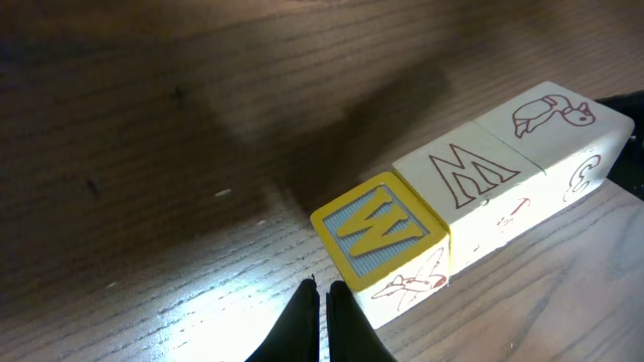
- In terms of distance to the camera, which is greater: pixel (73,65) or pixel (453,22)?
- pixel (453,22)
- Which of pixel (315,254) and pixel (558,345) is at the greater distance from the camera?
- pixel (558,345)
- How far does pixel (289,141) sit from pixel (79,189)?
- ~0.07 m
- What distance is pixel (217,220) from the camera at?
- ~0.11 m
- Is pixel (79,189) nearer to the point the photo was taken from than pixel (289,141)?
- yes
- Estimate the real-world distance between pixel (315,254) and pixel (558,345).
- ~0.20 m
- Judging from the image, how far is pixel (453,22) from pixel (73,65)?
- ~0.15 m
